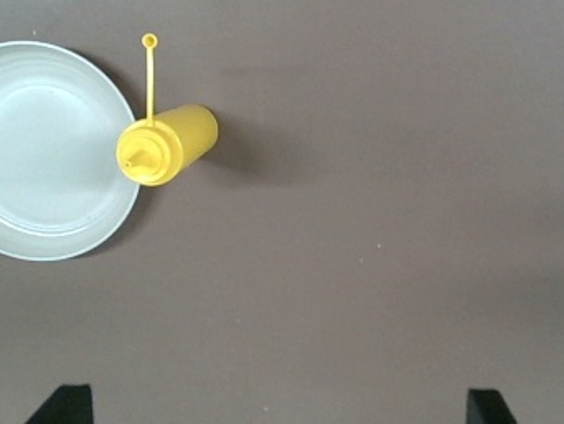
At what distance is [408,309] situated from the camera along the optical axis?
24.16 inches

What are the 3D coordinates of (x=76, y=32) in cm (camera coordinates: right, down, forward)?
(-18.3, -16.2, 57.6)

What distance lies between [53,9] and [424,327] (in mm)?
452

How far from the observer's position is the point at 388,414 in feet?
2.11

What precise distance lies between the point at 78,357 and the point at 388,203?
0.34 m

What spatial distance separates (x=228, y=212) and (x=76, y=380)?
235 millimetres

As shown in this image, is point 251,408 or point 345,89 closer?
point 345,89

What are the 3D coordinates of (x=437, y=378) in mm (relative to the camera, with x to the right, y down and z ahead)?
(154, 163, 629)

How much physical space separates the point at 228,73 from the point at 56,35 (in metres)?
0.16

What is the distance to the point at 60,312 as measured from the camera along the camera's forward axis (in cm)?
64.6

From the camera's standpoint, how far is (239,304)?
62.7 centimetres

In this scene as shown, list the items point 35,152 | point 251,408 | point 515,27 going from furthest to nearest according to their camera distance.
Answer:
point 251,408 > point 35,152 > point 515,27

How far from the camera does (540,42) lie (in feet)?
1.78

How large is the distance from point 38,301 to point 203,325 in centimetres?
16.3

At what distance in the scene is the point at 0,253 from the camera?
635mm

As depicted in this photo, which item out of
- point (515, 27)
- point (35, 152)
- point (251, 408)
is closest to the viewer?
point (515, 27)

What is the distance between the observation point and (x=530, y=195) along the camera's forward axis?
57.6cm

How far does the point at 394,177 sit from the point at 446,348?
7.03 inches

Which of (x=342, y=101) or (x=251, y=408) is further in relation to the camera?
(x=251, y=408)

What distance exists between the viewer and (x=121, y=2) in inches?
22.26

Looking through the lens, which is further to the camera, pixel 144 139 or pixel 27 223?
pixel 27 223

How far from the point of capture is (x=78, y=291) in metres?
0.64

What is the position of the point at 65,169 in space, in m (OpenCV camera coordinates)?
(-0.199, -0.041, 0.602)
